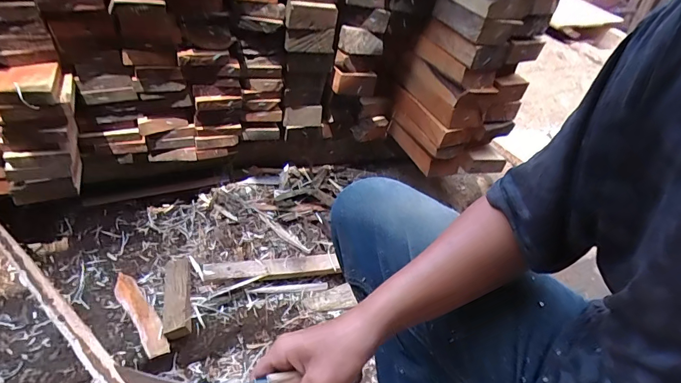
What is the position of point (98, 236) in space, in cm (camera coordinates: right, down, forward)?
(-67.7, 12.7, 112.6)

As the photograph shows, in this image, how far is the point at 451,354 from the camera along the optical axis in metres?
0.448

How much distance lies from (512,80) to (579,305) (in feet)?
2.863

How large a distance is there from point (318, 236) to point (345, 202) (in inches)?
30.13

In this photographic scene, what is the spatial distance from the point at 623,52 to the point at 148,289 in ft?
3.611

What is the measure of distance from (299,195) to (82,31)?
2.299 feet

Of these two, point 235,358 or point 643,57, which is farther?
point 235,358

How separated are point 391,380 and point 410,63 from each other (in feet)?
3.115

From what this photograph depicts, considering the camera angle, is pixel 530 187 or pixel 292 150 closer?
pixel 530 187

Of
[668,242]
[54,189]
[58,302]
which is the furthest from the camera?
[54,189]

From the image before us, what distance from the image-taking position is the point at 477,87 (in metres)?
1.110

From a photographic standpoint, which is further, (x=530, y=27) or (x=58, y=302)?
(x=530, y=27)

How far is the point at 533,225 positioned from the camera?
35.6 cm

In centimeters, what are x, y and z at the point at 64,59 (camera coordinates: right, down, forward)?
(-61.7, -29.4, 90.1)

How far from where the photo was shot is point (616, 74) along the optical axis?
0.278 meters

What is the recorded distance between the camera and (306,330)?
0.373 metres

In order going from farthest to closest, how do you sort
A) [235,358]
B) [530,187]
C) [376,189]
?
1. [235,358]
2. [376,189]
3. [530,187]

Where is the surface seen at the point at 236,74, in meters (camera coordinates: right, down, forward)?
(-0.270, -0.305, 1.051)

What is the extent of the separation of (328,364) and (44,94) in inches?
32.16

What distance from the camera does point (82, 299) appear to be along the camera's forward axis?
3.287 feet

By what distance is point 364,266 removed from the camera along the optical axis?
0.489m

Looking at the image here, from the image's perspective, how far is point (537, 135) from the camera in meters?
2.045

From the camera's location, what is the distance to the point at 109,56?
0.927 m
